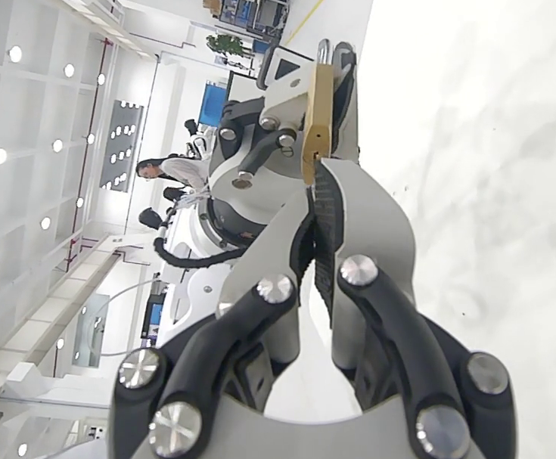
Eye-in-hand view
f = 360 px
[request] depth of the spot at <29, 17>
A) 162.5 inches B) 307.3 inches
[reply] A
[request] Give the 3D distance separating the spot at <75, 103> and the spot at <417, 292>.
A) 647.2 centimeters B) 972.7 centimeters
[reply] A
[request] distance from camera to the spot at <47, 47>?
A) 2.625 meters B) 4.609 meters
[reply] B
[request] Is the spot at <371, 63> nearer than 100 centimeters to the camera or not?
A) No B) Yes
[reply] B
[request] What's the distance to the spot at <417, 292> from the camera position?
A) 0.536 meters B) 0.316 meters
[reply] B
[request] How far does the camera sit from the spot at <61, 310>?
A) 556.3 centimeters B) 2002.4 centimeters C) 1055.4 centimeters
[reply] A
